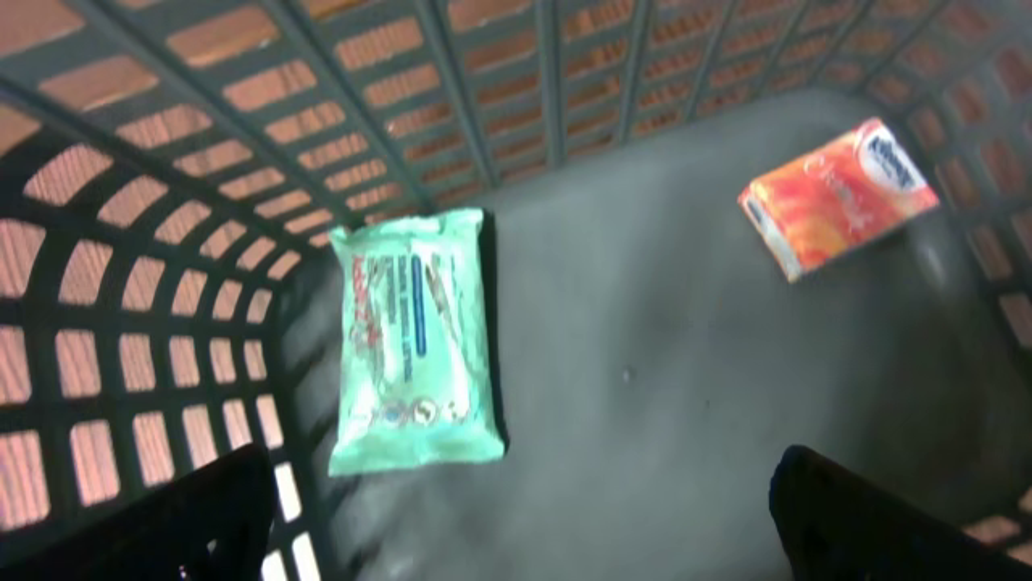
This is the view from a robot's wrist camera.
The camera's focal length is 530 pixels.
Any idea how wide the orange box is?
Answer: approximately 2.0 inches
What is the true 3D distance from the orange box at [850, 191] to the pale green pouch at [416, 412]?
Answer: approximately 9.2 inches
camera to the pale green pouch distance pls
Answer: approximately 10.1 inches
Give me the range from the camera to the orange box.
Answer: approximately 9.8 inches
